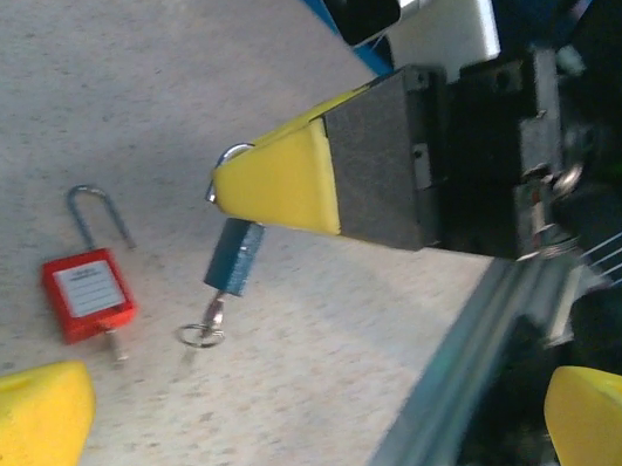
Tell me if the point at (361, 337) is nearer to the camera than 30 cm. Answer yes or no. no
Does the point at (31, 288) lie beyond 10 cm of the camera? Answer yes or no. yes
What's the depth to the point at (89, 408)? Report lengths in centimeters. 9.5 cm from the camera.
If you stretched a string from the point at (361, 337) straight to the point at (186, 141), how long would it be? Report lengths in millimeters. Around 219 mm.
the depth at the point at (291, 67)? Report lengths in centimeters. That's 53.5 cm.
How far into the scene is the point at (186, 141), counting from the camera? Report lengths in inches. About 15.3 in from the camera.
